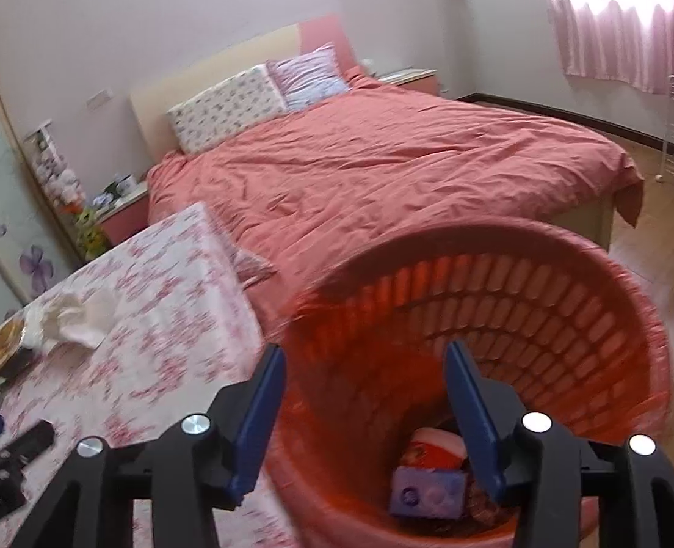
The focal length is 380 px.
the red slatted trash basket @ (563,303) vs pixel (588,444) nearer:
pixel (588,444)
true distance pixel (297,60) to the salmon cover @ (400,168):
158.7 cm
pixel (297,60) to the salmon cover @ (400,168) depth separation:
108.6 cm
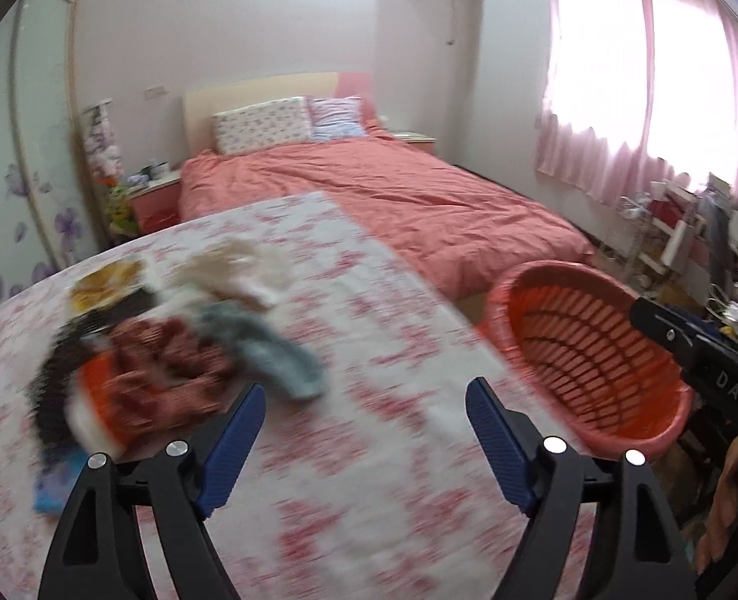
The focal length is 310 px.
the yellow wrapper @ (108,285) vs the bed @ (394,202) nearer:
the yellow wrapper
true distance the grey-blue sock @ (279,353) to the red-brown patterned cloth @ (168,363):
7.8 cm
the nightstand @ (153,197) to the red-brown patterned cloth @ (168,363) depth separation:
143.8 cm
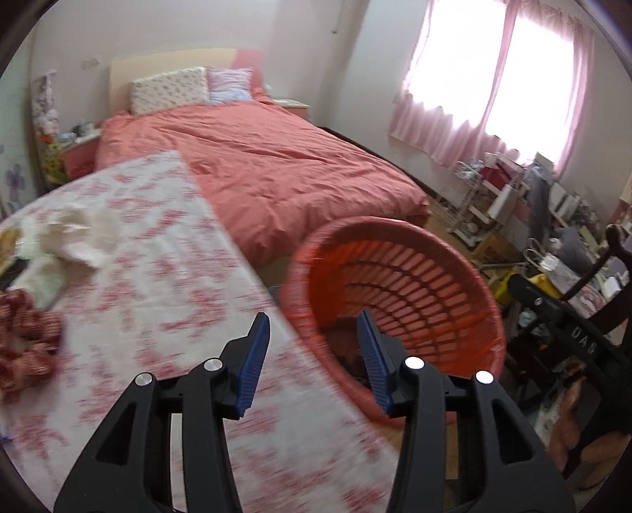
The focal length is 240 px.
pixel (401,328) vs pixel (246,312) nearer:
pixel (246,312)
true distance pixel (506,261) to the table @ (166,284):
197.9 cm
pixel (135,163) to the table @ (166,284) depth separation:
13.7 cm
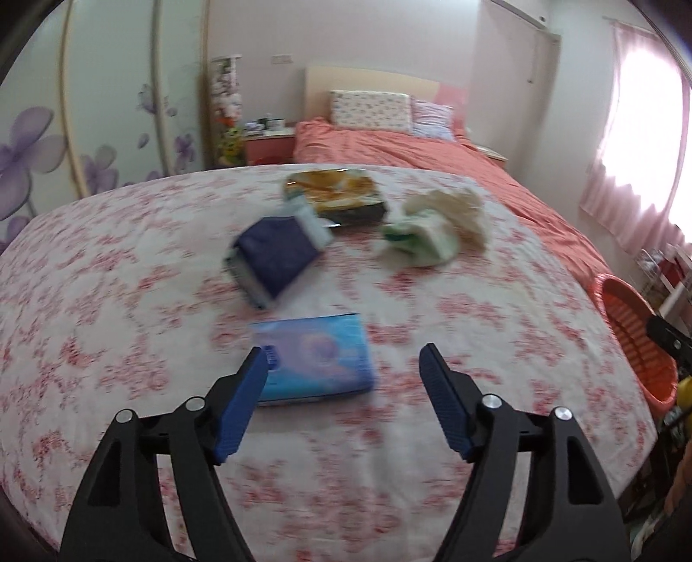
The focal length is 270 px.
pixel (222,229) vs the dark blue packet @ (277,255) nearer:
the dark blue packet @ (277,255)
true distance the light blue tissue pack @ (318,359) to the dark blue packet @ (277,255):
8.4 cm
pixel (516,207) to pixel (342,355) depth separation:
94.3 cm
